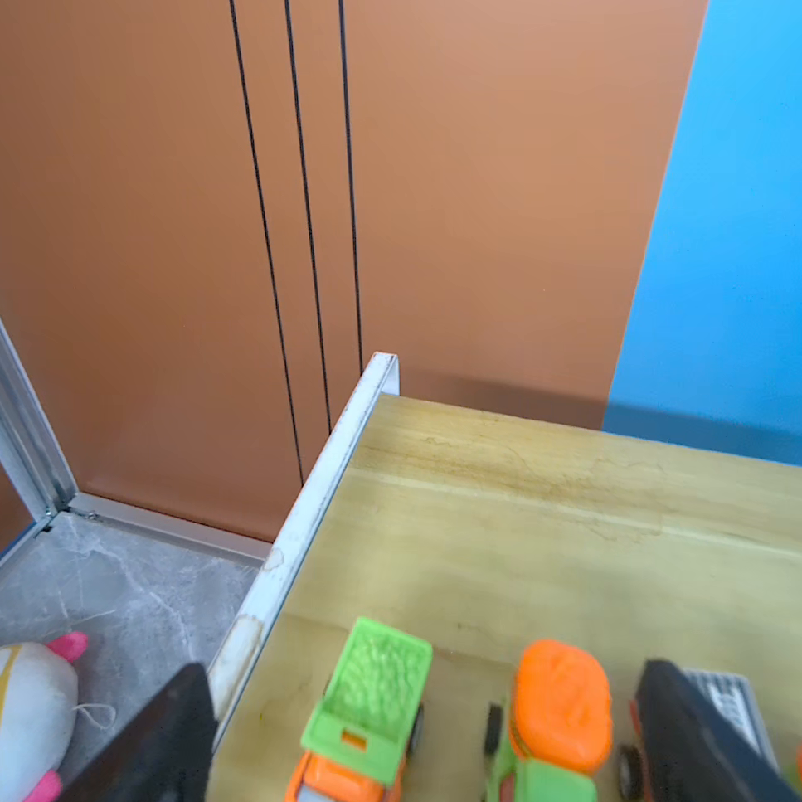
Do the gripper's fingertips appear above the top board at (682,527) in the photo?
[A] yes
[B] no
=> B
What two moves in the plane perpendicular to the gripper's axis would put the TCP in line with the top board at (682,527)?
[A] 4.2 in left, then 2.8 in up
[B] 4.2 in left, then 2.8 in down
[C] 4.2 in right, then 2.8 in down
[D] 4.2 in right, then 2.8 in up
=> C
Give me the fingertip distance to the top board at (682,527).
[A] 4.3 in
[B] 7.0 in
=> B
